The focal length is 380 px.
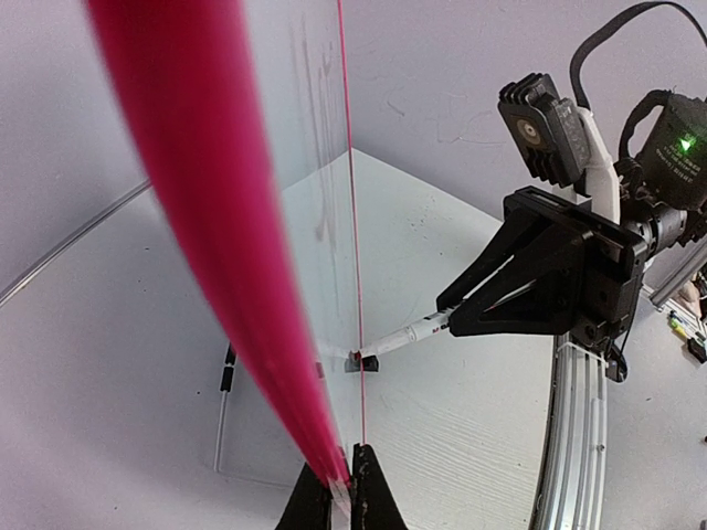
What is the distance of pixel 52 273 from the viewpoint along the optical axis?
1.285 feet

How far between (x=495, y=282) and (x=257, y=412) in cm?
28.2

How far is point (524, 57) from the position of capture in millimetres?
532

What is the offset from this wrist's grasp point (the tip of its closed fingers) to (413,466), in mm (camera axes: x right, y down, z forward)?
(74, 171, 263)

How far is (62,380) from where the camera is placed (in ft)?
1.026

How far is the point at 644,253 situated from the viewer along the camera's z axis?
0.159m

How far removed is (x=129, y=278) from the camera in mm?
419

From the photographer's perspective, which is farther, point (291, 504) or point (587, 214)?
point (587, 214)

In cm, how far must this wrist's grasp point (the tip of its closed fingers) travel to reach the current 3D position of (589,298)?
16.8

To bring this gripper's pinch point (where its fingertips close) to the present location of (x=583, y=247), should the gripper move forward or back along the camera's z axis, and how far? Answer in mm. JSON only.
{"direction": "forward", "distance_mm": 74}

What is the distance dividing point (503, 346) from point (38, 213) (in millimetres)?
677

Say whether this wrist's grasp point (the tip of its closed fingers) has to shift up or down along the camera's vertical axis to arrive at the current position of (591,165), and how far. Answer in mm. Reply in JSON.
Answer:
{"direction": "up", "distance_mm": 102}

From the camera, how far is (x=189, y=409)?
33.9 cm

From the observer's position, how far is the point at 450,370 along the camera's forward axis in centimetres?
44.7

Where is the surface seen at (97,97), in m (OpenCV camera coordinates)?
(-0.342, -0.223, 0.414)

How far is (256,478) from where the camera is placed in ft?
1.024

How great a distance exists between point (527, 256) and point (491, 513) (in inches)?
13.07

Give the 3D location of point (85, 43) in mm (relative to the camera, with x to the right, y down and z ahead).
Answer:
(-332, -276, 350)

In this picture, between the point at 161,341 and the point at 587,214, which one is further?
the point at 161,341

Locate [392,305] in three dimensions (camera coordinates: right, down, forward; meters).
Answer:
(0.065, 0.063, 0.496)

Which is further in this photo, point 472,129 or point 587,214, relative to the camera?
point 472,129

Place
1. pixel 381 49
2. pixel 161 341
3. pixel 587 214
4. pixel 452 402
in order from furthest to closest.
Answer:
pixel 381 49, pixel 452 402, pixel 161 341, pixel 587 214

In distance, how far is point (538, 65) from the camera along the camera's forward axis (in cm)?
53.0

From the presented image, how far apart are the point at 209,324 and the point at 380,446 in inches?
9.24

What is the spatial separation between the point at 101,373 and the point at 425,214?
54.4 centimetres

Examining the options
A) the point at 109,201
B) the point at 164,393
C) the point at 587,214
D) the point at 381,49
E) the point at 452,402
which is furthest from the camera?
the point at 381,49

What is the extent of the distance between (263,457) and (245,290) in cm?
34.7
